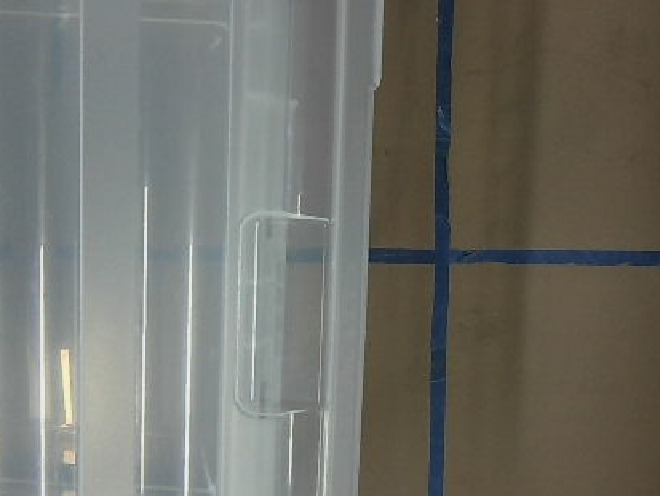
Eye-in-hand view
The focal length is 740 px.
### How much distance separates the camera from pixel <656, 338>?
The range from the camera to pixel <656, 338> is 19.2 in.

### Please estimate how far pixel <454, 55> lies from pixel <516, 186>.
Straight-line distance, pixel <454, 55> to pixel <516, 186>: 3.7 in.

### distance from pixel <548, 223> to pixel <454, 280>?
The vector from pixel <548, 223> to pixel <454, 280> has a length of 2.9 in.

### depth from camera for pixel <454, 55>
Pixel <454, 55> lies at roughly 18.8 in from the camera.

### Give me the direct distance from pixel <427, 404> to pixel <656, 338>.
A string stretched from pixel <427, 404> to pixel <656, 338> would measure 6.4 in.

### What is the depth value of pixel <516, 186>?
From the viewpoint of this photo, pixel <516, 186> is 19.0 in away.

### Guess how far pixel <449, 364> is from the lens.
The estimated depth of pixel <449, 364> from the camera is 19.6 in.

